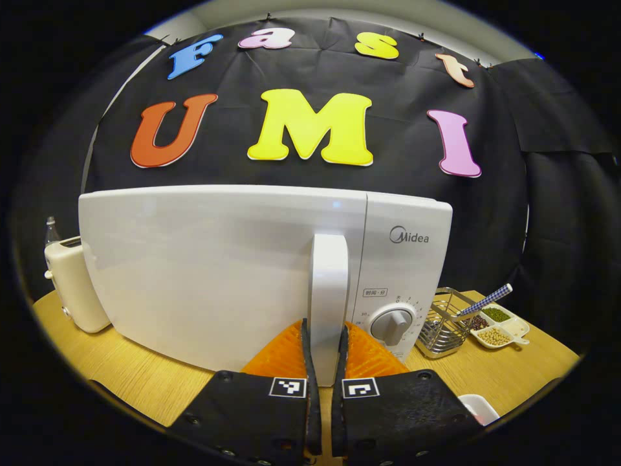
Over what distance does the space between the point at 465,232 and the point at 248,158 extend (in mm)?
698

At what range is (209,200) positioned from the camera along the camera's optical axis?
12.5 cm

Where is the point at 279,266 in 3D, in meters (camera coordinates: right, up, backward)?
(-0.021, -0.025, -0.132)

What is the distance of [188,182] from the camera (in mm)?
502

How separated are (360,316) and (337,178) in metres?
0.450

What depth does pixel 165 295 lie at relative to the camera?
0.455ft

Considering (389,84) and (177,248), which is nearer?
(177,248)

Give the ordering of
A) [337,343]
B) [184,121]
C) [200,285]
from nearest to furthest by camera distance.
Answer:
[337,343]
[200,285]
[184,121]

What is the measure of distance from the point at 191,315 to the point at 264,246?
10.0cm

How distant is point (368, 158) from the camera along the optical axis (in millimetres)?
512

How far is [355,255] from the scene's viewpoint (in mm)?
130

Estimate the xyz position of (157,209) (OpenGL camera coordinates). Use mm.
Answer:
(-118, 21, -126)

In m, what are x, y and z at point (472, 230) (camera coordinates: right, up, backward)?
(0.519, 0.013, -0.519)

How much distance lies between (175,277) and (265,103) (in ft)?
1.967

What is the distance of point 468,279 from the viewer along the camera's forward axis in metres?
0.542

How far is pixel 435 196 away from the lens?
51.1 centimetres

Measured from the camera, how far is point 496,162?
1.565 feet

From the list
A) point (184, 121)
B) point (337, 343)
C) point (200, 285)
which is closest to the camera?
point (337, 343)

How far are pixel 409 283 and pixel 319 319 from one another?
72 mm

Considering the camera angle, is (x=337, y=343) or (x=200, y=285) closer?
(x=337, y=343)

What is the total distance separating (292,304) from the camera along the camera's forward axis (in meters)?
0.137

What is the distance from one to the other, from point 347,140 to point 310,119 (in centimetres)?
12.6

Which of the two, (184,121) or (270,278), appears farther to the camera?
(184,121)
